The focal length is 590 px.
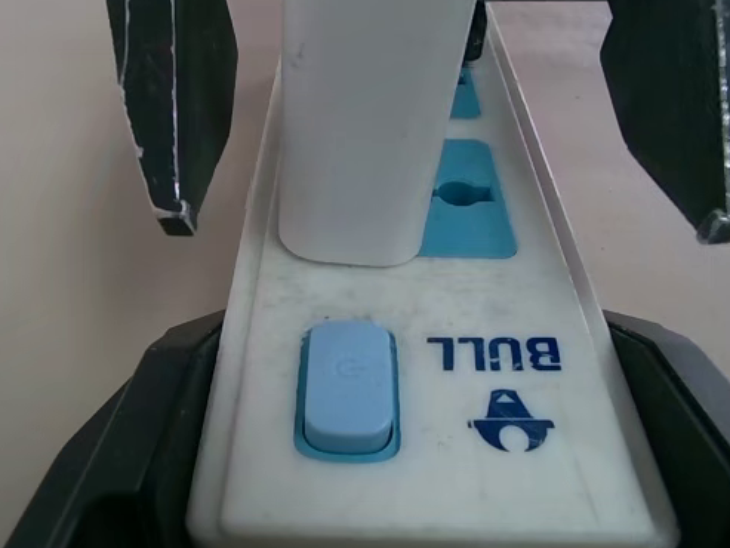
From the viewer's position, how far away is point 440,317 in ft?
0.286

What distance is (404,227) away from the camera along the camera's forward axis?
0.293 feet

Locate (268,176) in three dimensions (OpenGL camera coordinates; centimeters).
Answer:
(-1.8, 1.9, -11.2)

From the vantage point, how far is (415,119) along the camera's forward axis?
3.03 inches

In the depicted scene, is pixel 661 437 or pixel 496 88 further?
pixel 496 88

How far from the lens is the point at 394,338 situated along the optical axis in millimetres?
84

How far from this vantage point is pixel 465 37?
7.2cm

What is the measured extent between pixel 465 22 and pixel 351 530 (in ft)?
0.197

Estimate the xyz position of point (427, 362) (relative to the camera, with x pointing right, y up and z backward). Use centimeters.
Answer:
(0.9, -1.2, -8.1)

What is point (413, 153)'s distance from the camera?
0.081m

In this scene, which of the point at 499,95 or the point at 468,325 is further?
the point at 499,95

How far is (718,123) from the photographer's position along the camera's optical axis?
6.7 centimetres

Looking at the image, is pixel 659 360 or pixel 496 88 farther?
pixel 496 88

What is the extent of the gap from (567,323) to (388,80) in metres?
0.044

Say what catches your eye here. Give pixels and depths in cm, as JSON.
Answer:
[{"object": "blue switch", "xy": [347, 388], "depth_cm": 7.4}, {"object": "power strip", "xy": [421, 368], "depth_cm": 8.1}]

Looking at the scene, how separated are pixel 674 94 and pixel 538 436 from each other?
0.156 feet

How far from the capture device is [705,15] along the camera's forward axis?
68mm

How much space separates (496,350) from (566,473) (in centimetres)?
1.9
